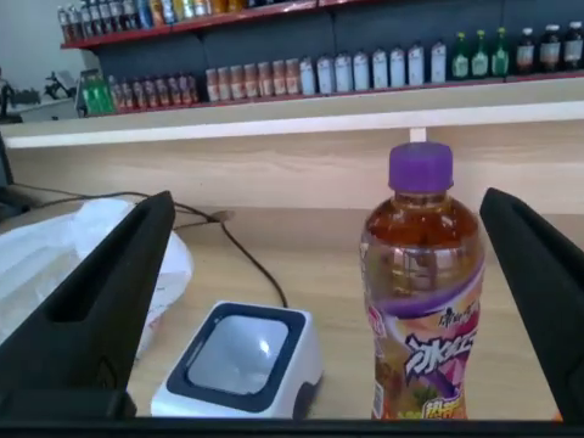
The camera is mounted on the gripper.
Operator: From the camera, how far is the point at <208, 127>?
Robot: ~0.557 m
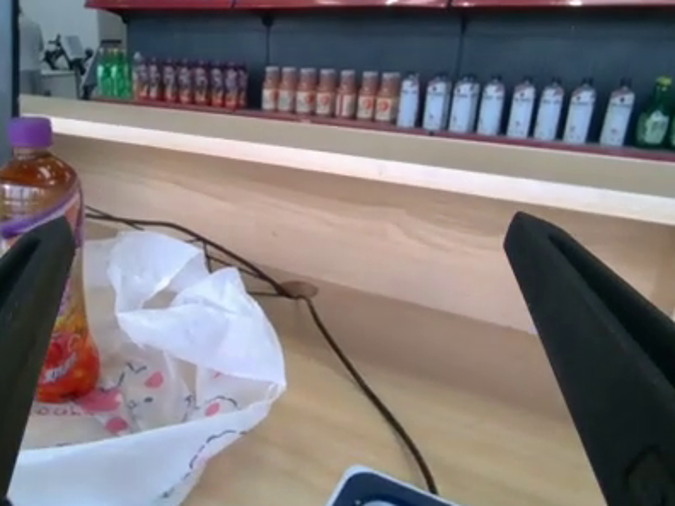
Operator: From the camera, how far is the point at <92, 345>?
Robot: ~0.434 m
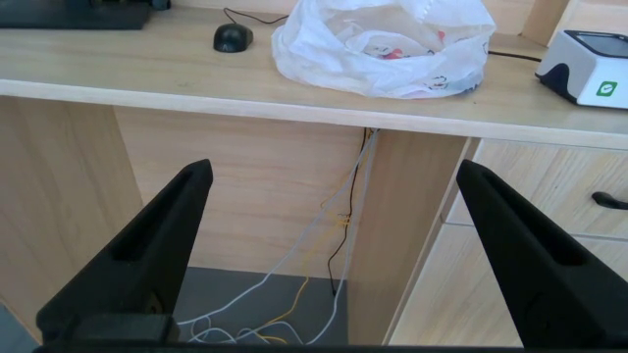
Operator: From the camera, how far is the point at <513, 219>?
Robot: ~0.098 m
